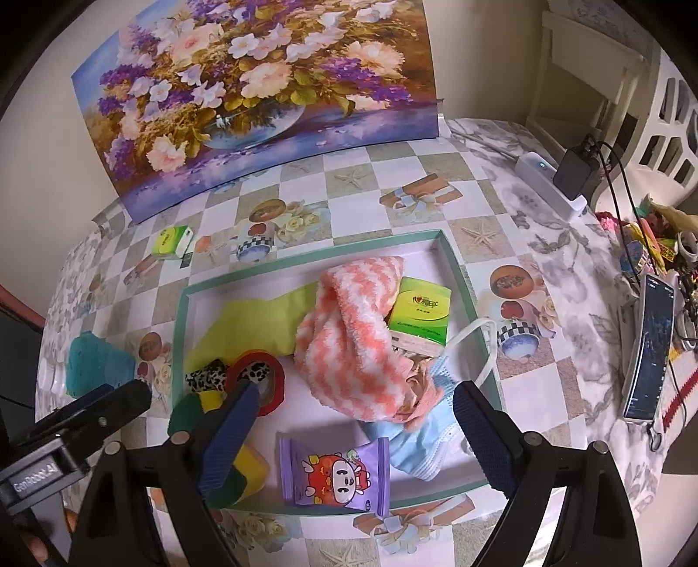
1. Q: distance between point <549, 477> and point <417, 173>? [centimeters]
35.3 cm
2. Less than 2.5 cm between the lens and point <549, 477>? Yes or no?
No
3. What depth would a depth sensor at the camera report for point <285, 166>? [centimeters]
36.6 cm
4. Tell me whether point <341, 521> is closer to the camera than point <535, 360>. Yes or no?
Yes
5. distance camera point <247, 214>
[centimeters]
33.3 cm
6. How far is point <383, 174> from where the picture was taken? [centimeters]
32.4 cm
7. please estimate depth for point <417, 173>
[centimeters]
31.7 cm
